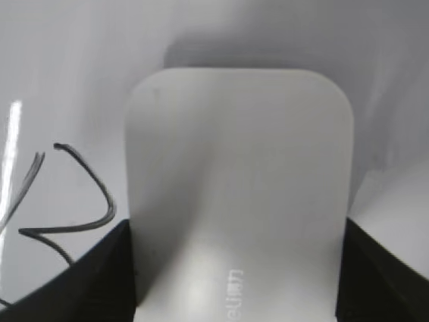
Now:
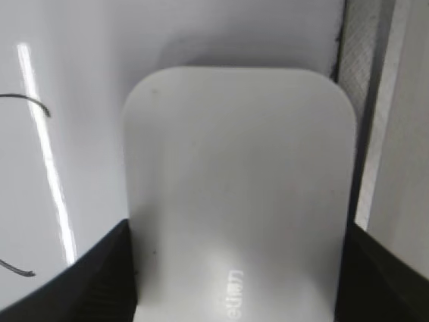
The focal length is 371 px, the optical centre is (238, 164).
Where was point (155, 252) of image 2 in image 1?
moved
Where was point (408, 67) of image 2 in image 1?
out of view
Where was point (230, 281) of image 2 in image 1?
moved
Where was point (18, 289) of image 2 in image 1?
out of view
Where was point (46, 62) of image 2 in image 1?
out of view
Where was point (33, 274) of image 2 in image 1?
out of view
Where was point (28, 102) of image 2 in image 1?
out of view
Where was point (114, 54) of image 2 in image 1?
out of view
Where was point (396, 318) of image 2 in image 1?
on the gripper
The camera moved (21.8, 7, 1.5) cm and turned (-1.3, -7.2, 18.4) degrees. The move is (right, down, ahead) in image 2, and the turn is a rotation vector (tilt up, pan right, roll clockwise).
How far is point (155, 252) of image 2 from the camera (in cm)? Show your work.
In image 1: it moved, so can't triangulate
Depth ≈ 10.8 cm
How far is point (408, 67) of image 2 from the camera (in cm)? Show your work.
In image 1: out of view, so can't triangulate
Depth ≈ 12.1 cm
